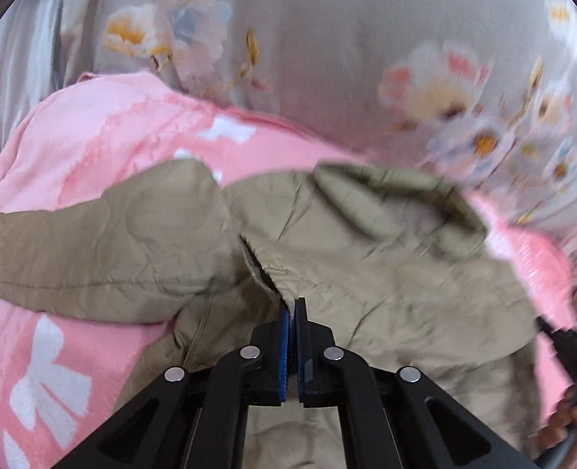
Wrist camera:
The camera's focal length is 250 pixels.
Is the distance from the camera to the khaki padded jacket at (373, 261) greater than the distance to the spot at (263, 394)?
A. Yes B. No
A
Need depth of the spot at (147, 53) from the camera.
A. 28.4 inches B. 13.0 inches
B
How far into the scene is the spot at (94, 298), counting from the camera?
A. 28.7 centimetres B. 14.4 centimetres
B
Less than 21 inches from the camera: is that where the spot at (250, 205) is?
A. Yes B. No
A
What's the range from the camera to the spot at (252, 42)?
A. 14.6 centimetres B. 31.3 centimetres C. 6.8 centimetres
B
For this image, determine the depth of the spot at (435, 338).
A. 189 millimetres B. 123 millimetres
A
